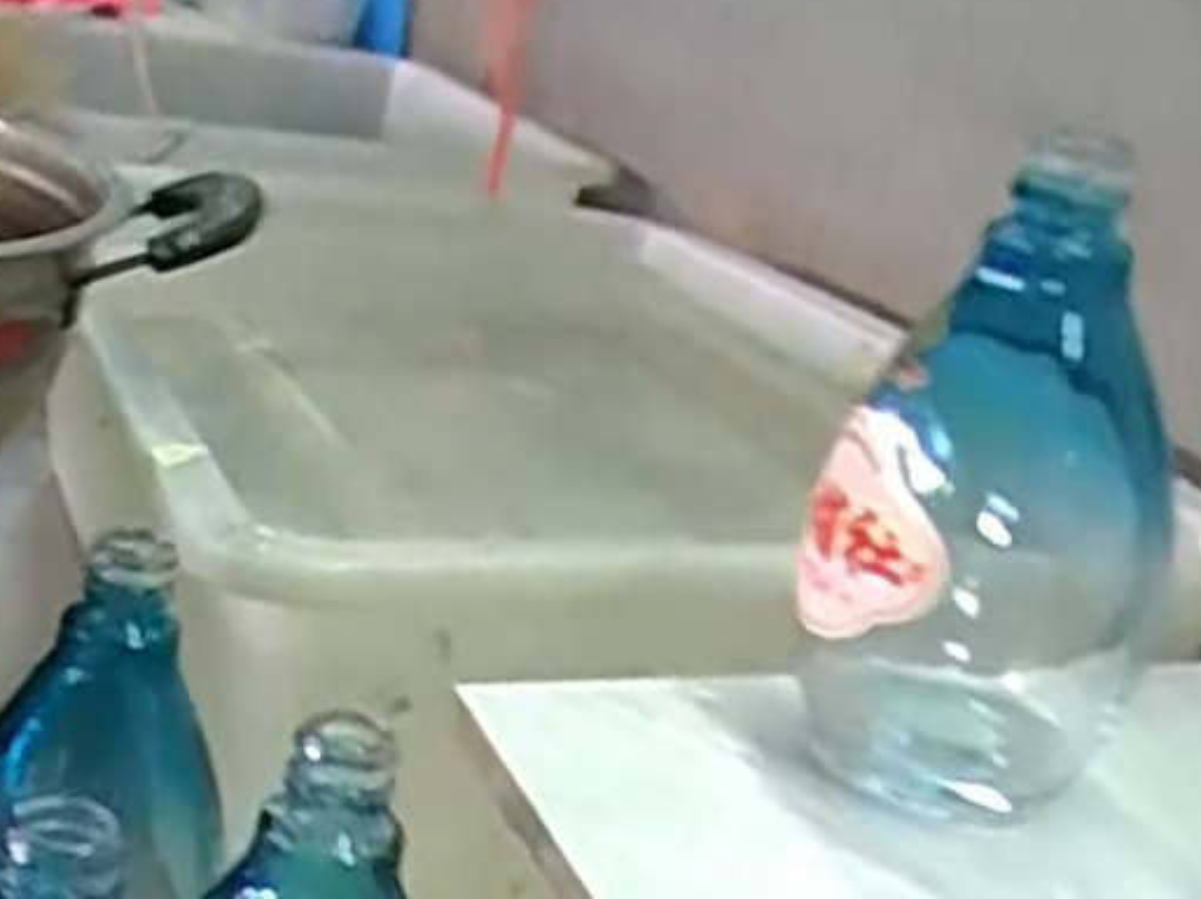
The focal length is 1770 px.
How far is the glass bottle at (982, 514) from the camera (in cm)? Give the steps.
Endpoints: (1124, 141), (884, 803)
Physical size ~ 15.4 cm
Apparent size = sqrt((1124 - 884)**2 + (803 - 141)**2) = 704 px
Depth = focal length * physical size / apparent size = 1770 * 15.4 / 704 = 38.7 cm
